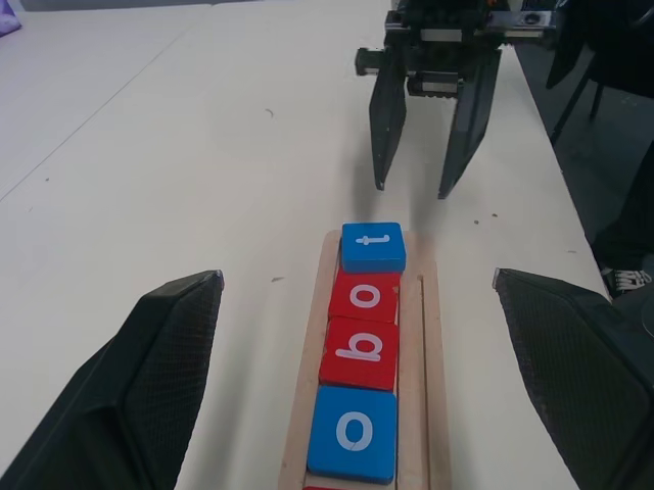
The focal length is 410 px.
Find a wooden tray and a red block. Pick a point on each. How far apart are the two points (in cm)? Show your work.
Wooden tray: pixel (423, 446), depth ≈ 14.8 cm
Red block: pixel (360, 357), depth ≈ 16.7 cm
Difference across the image ≈ 3.5 cm
Depth difference = 16.7 - 14.8 = 1.9 cm
Distance = √(difference across the image² + depth difference²) = √(3.5² + 1.9²) = 4.0 cm
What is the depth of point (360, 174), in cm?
27.1
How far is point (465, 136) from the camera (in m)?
0.180
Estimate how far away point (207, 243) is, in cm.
23.7
